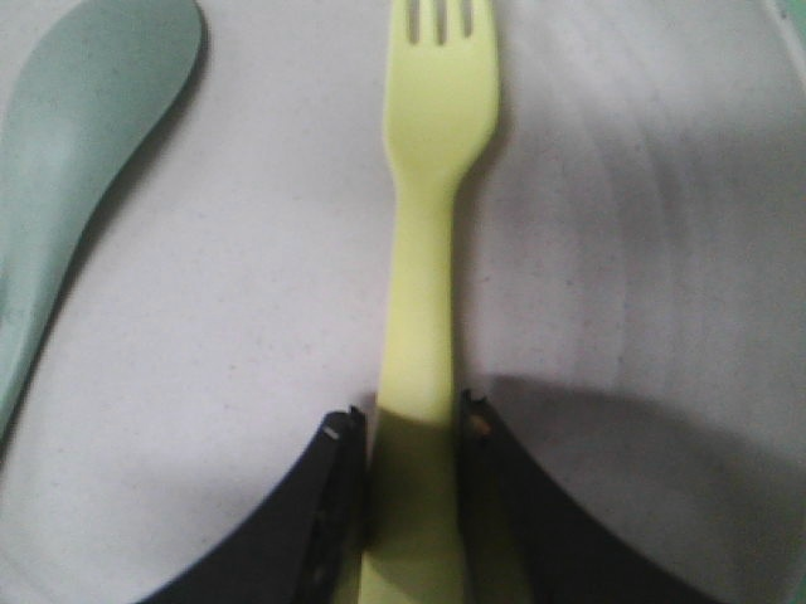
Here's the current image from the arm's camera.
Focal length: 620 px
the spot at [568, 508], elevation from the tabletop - 54 millimetres
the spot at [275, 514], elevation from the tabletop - 55 millimetres
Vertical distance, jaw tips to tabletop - 16 millimetres
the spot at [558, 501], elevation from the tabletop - 52 millimetres
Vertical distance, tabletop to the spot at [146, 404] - 0 millimetres
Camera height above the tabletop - 135 millimetres
